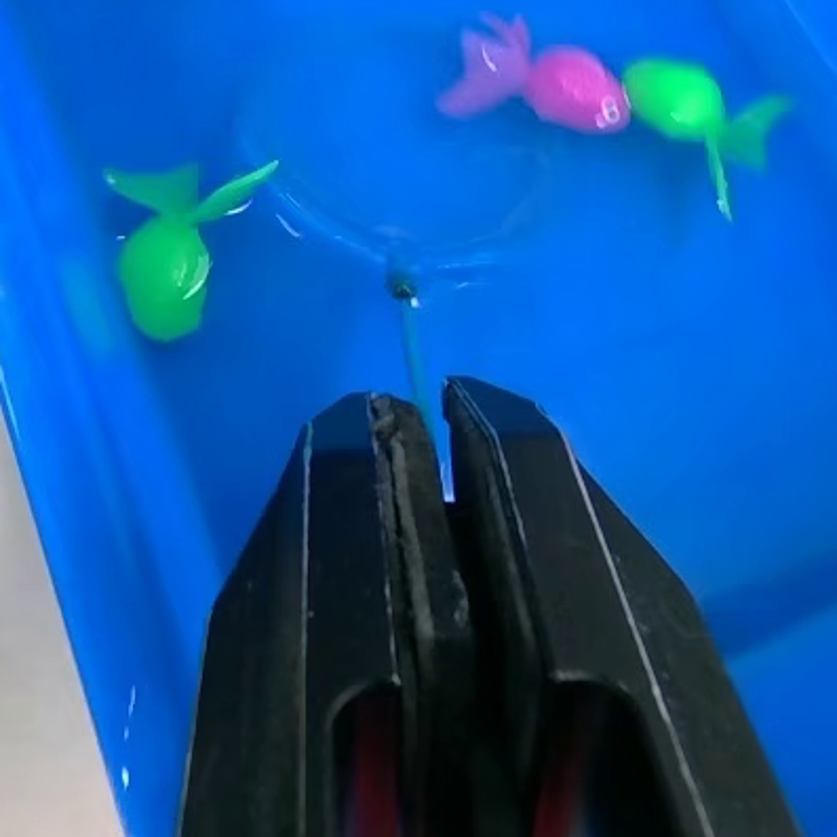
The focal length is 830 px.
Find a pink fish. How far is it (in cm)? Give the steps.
Location: (570, 89)
Edges: (465, 64), (618, 82)
Size in pixels = √((618 − 465)² + (82 − 64)²) = 154 px
True size ≈ 3.3 cm
Distance from the camera = focal length × true size ÷ size in pixels = 830 × 3.3 ÷ 154 = 17.8 cm
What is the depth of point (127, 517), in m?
0.100
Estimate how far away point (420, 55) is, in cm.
17.4
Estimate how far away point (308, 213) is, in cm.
15.5
